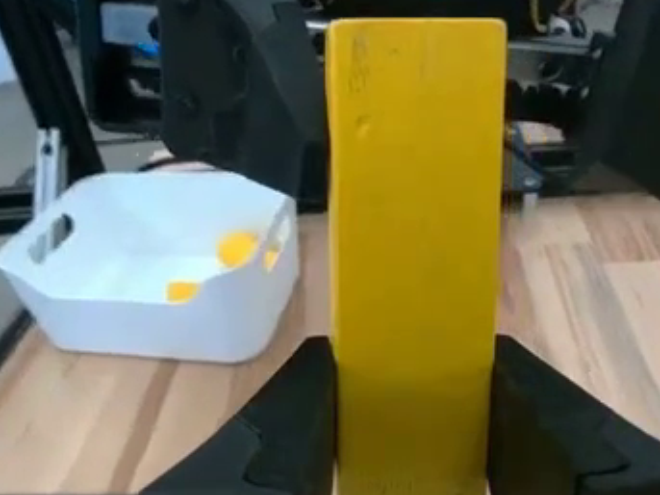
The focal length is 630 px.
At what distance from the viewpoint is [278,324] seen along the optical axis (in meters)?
0.46

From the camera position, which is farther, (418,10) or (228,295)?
(228,295)

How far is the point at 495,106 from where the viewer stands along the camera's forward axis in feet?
0.28

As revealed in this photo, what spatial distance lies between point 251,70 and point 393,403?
82mm

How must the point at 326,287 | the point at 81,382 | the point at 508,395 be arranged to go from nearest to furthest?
the point at 508,395 < the point at 81,382 < the point at 326,287

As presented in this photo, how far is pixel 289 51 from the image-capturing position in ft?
0.43

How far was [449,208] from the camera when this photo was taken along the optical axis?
3.48 inches

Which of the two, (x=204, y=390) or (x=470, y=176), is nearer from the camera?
(x=470, y=176)

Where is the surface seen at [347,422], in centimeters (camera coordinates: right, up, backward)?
(0.3, -2.6, -9.3)

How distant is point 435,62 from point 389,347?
41 mm

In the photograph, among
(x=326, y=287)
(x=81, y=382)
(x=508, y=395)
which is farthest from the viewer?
(x=326, y=287)

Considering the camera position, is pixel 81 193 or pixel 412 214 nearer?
pixel 412 214

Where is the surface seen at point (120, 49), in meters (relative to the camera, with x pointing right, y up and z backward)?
(-0.052, 0.049, -0.155)

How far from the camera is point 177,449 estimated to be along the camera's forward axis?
0.38 meters

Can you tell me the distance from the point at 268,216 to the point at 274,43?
366mm

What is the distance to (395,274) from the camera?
0.09m

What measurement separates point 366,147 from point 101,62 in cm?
9.4

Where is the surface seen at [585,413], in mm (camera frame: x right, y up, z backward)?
(31, -20, -74)

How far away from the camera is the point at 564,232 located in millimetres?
514

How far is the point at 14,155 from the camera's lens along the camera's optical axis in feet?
9.88

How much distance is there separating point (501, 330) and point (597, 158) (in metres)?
0.28

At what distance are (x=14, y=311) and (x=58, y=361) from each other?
96 millimetres

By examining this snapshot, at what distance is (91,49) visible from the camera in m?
0.15
